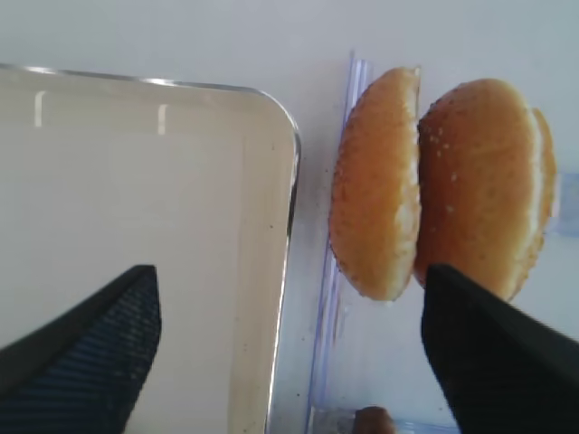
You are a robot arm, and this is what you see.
The seeded buns at column 425, row 185 lies at roughly 16.3 cm from the camera.
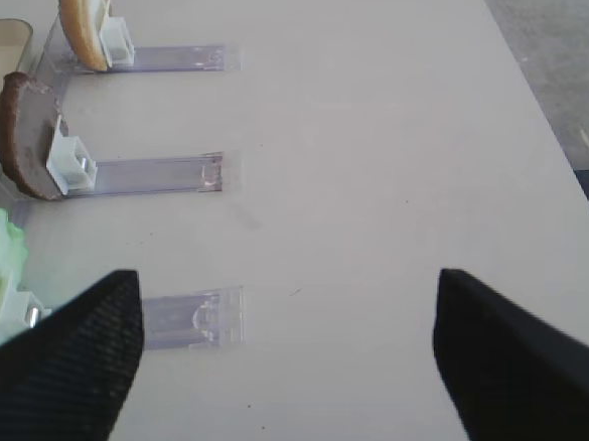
The bare table at column 369, row 155 lies at roughly 41.5 cm from the camera.
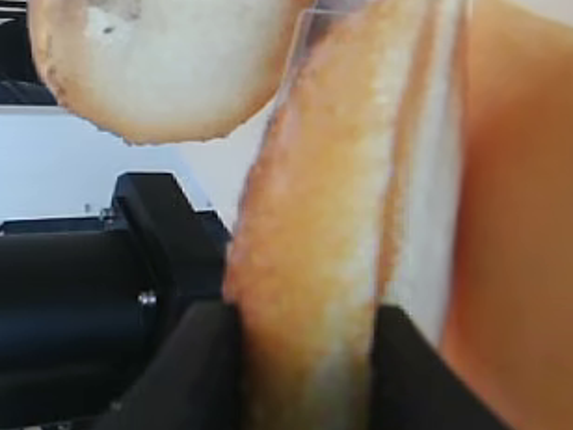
The point at column 216, row 58 lies at roughly 30.9 cm from the camera.
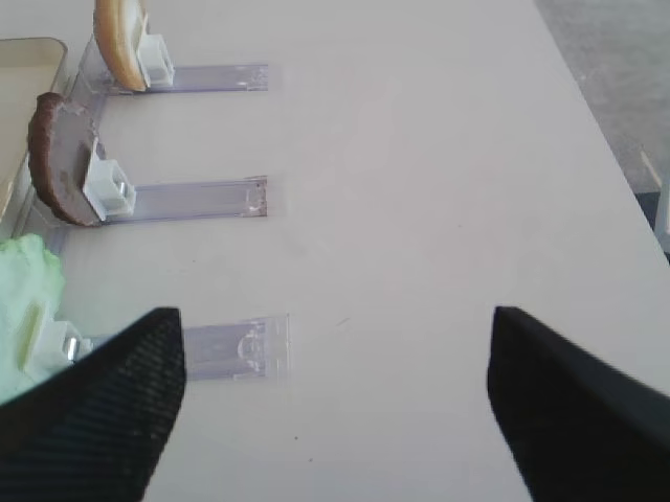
The point at column 606, row 258 lies at roughly 37.2 cm from the camera.
